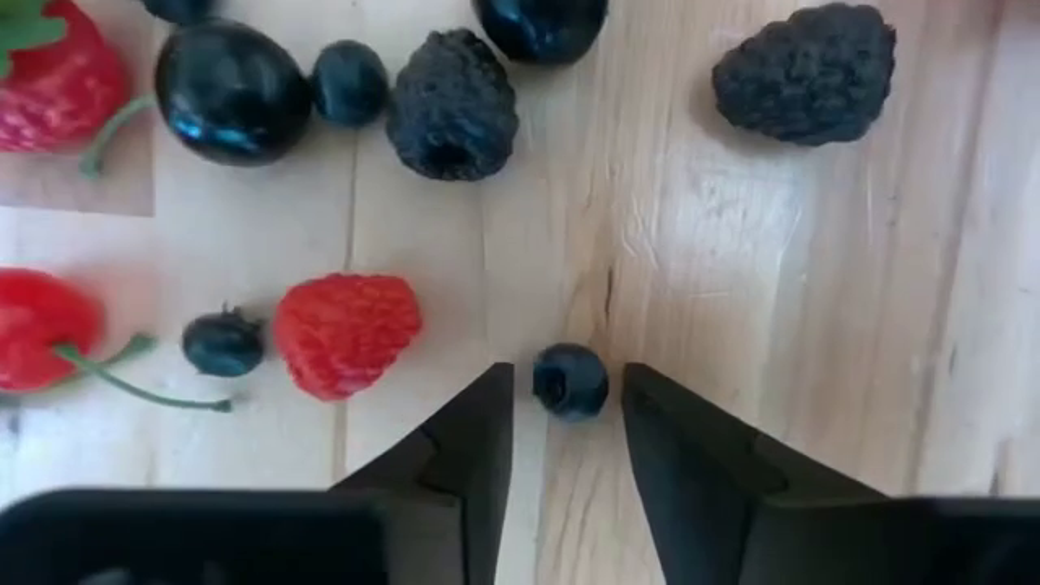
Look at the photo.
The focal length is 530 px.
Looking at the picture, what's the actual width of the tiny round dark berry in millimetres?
The tiny round dark berry: about 14 mm.
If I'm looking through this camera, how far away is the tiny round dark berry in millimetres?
The camera is 99 mm from the tiny round dark berry.
